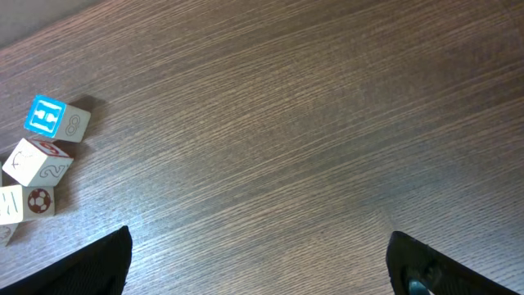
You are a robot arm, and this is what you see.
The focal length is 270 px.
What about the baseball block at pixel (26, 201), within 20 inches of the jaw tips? Yes.
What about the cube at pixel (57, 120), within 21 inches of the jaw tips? Yes.
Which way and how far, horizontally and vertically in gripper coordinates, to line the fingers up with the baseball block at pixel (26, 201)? Left: 7.4 inches, down: 2.3 inches.
